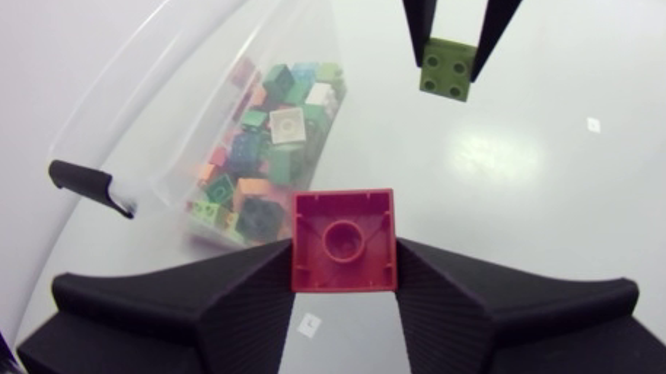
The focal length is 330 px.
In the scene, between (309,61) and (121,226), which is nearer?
(309,61)

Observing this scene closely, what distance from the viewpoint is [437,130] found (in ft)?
1.046

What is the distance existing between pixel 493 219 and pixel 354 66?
0.257m

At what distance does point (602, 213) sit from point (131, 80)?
470 mm

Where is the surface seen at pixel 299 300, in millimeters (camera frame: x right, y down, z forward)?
(-29, 99, 273)

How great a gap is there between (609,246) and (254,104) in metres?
0.317

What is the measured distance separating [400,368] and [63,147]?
347 millimetres

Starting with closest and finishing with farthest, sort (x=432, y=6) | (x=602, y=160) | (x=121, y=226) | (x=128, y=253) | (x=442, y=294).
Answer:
(x=442, y=294)
(x=432, y=6)
(x=602, y=160)
(x=128, y=253)
(x=121, y=226)

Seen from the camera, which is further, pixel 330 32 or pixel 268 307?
pixel 330 32

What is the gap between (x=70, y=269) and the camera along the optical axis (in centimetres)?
37.5

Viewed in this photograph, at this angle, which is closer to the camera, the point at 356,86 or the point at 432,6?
the point at 432,6

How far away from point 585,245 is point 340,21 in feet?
1.471

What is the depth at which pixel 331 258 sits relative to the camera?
101 millimetres

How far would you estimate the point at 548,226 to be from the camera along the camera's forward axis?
0.783ft

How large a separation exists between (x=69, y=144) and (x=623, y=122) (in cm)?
56.7

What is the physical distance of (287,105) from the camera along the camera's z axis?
0.269 meters

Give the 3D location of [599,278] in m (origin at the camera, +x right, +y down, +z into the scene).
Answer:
(0.219, 0.083, 0.201)

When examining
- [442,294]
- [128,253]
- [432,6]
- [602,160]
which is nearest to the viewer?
[442,294]

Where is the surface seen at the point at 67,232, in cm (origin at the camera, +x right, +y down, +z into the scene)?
(-44.2, 8.7, 41.8)

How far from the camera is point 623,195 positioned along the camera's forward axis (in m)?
0.222

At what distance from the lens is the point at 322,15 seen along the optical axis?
0.259 m

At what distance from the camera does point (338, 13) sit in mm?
482

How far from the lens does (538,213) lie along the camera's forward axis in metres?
0.247
